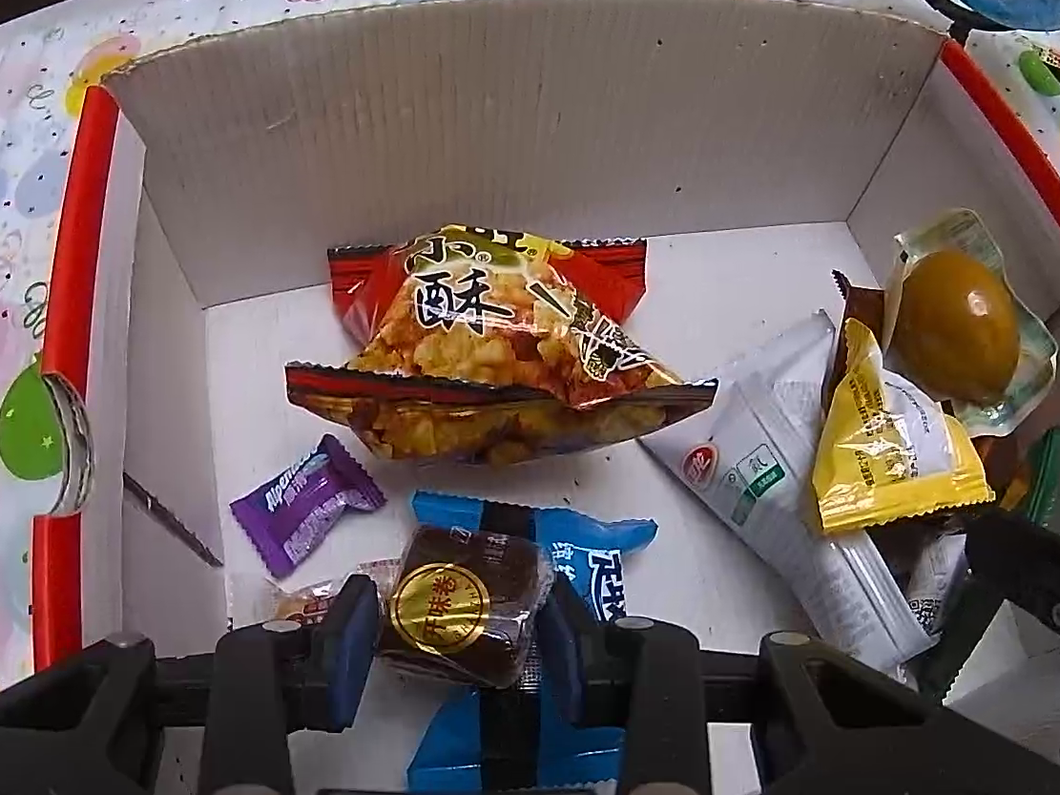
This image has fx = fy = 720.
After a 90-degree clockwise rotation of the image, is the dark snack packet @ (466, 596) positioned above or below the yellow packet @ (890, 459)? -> above
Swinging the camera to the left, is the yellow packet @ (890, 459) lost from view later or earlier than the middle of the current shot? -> earlier
